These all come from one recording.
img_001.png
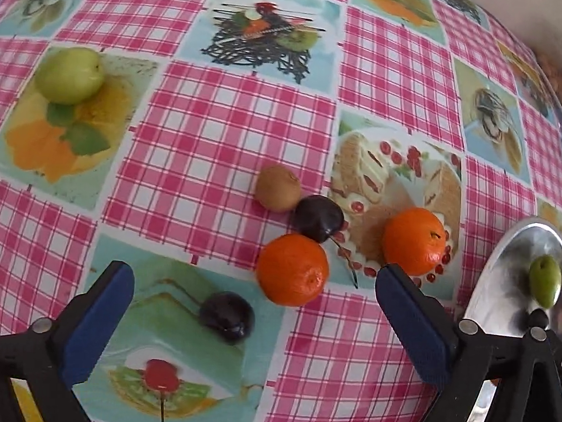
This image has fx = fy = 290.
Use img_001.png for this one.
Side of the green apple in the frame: left.
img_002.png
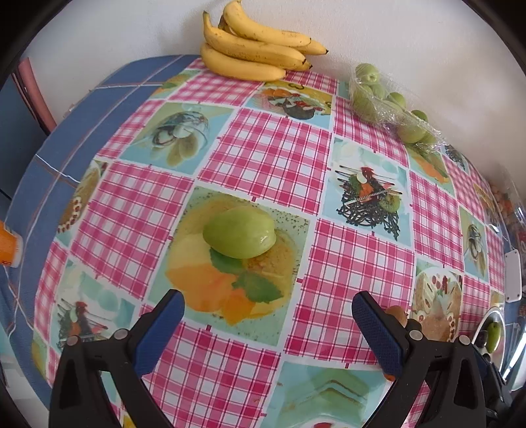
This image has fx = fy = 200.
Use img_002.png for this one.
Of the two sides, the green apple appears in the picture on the right.
